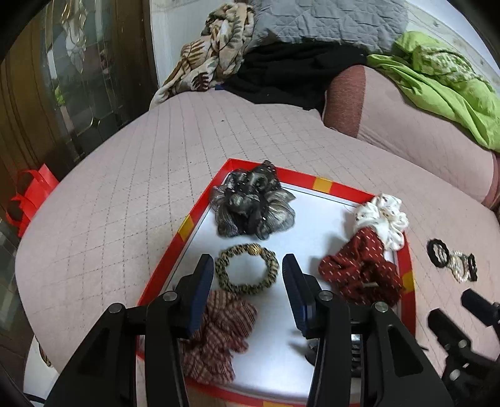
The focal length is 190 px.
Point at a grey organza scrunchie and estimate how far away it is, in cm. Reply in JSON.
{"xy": [254, 209], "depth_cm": 18.6}
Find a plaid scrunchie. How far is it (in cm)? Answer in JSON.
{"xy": [219, 332], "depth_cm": 12.3}
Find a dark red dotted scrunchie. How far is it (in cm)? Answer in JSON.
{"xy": [359, 269], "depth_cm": 15.4}
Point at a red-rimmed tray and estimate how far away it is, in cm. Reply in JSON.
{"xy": [187, 224], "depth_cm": 19.8}
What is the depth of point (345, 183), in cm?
29.7
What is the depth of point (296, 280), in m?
0.088
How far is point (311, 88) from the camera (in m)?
0.474
